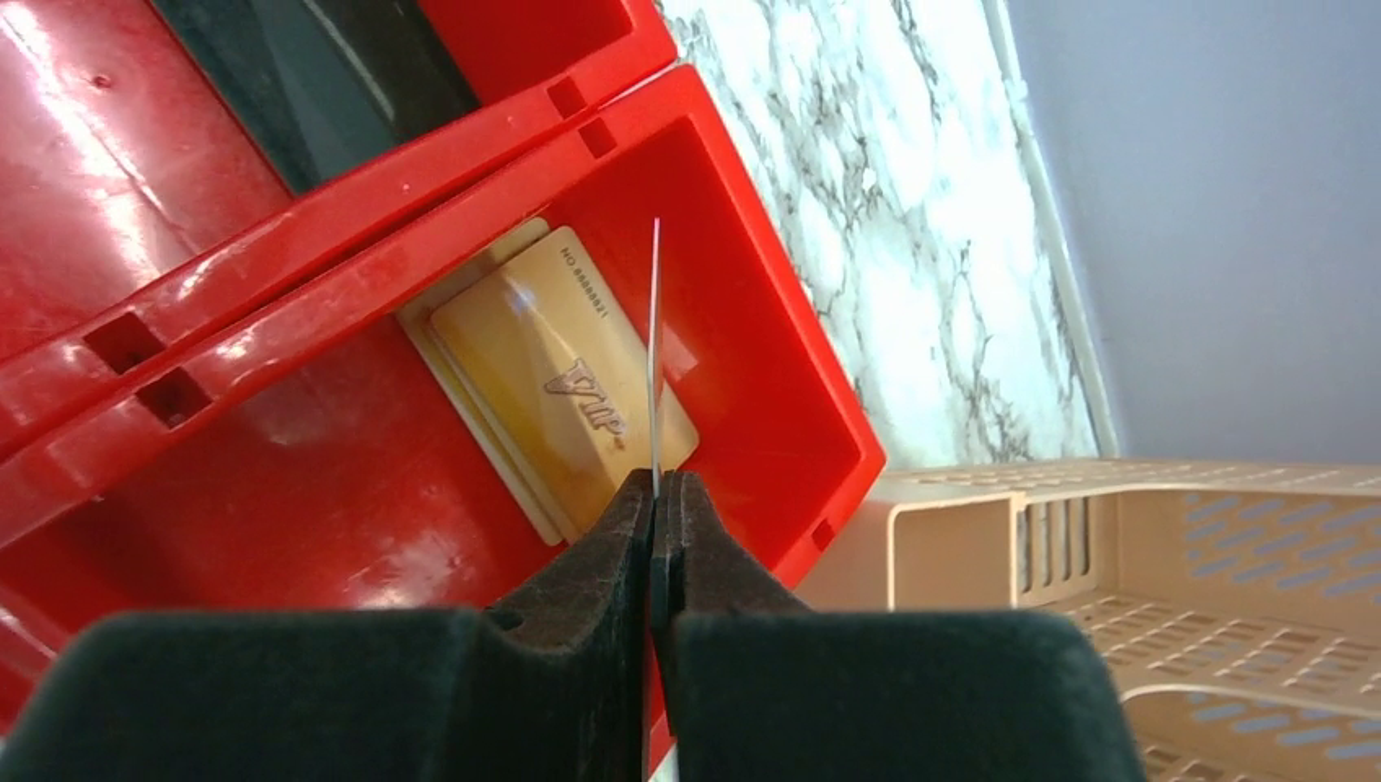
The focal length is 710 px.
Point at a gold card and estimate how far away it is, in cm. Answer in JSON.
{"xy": [544, 346], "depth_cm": 21.1}
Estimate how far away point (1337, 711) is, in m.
0.26
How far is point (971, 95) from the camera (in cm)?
38.2
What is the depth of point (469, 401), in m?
0.20
